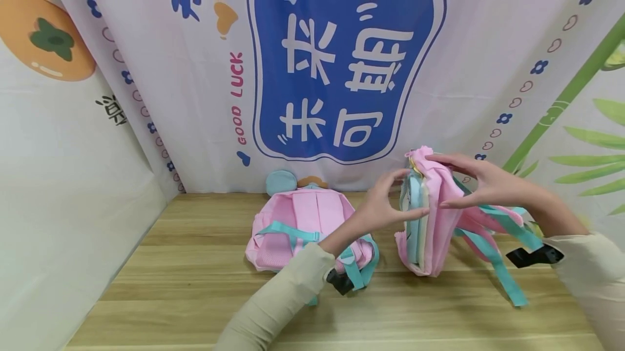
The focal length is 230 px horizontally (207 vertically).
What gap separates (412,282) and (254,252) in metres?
0.359

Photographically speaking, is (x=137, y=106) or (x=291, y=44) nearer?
(x=291, y=44)

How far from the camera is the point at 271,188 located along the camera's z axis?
2.288 ft

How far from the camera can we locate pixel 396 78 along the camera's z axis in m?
0.532

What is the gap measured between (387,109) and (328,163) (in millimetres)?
235

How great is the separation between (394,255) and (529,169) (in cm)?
45.7

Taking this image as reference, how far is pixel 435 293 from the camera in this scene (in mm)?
498

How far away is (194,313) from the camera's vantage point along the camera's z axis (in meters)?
0.453

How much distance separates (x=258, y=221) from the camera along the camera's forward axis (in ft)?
1.975

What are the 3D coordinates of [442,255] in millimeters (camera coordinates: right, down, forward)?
(233, 168, 447)

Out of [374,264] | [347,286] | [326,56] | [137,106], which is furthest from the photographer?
[137,106]

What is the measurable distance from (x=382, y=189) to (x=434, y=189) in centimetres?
8.8

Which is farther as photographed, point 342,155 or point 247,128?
point 342,155

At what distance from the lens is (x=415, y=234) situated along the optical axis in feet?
1.443

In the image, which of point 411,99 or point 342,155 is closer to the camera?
point 411,99

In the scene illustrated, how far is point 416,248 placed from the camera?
0.458m

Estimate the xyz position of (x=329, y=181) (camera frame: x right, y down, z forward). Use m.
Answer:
(0.030, 0.021, 0.753)

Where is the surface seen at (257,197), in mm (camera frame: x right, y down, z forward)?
(-195, 75, 732)

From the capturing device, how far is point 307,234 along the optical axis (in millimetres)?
507

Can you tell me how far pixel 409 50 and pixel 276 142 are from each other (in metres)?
0.388

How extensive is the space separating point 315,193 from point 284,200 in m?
0.092

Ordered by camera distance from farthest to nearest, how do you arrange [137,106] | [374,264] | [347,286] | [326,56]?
[137,106] → [374,264] → [326,56] → [347,286]

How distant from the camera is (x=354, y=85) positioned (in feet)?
1.659
